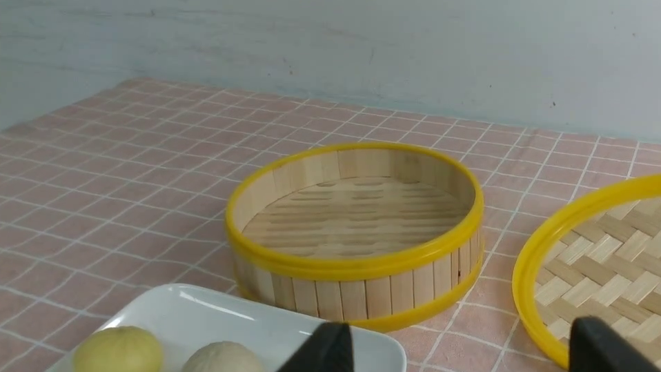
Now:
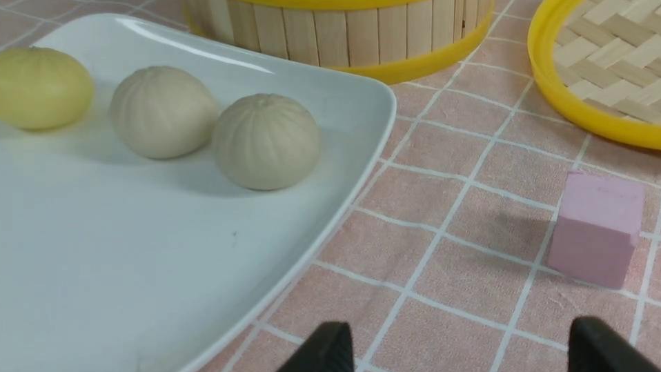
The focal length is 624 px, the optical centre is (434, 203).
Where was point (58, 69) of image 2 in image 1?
[139, 346]
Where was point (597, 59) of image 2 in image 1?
[570, 297]
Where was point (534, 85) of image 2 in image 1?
[520, 323]
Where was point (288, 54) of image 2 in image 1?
[318, 312]
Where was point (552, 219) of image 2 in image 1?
out of view
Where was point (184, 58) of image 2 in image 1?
[234, 318]
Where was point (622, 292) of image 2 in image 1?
out of view
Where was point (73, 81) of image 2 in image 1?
[149, 353]
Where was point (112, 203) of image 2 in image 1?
out of view
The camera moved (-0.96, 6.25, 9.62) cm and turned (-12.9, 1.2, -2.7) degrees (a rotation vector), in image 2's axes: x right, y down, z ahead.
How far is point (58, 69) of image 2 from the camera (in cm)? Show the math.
Match in image 1: (139, 346)
Lens distortion: small
Without the rotation = (139, 346) rotated by (12.9, -1.2, 2.7) degrees = (127, 190)
Parallax in y = 190 − 69 = 121 px
Pixels from centre = 190 − 203 = -13 px
Depth = (focal length × move down − pixels from centre × move ahead) / parallax = (624 × 6.25 − (-13) × 9.62) / 121 = (3900 − (-125.06)) / 121 = 4025.06 / 121 = 33.3 cm
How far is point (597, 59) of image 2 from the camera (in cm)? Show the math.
Match in image 1: (570, 297)
Lens distortion: small
Without the rotation = (570, 297) rotated by (12.9, -1.2, 2.7) degrees = (554, 162)
Parallax in y = 162 − 59 = 103 px
Pixels from centre = 162 − 203 = -41 px
Depth = (focal length × move down − pixels from centre × move ahead) / parallax = (624 × 6.25 − (-41) × 9.62) / 103 = (3900 − (-394.42)) / 103 = 4294.42 / 103 = 41.7 cm
